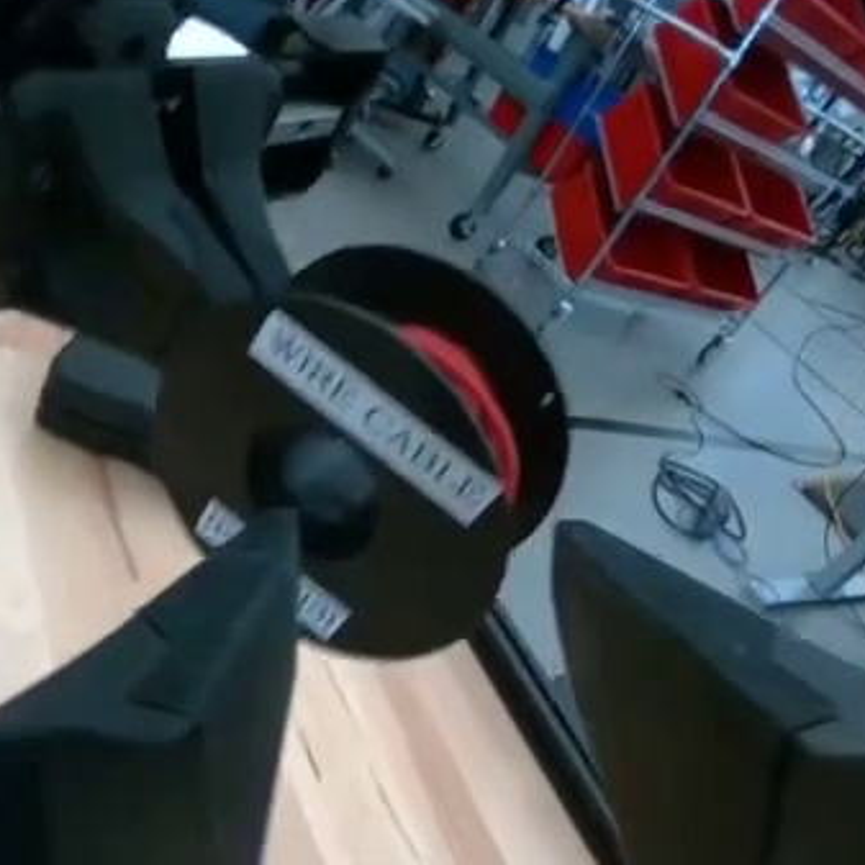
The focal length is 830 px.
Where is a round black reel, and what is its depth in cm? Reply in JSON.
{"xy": [345, 440], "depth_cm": 13.2}
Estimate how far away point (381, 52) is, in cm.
23.7
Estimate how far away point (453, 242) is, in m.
3.37
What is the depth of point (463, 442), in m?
0.12
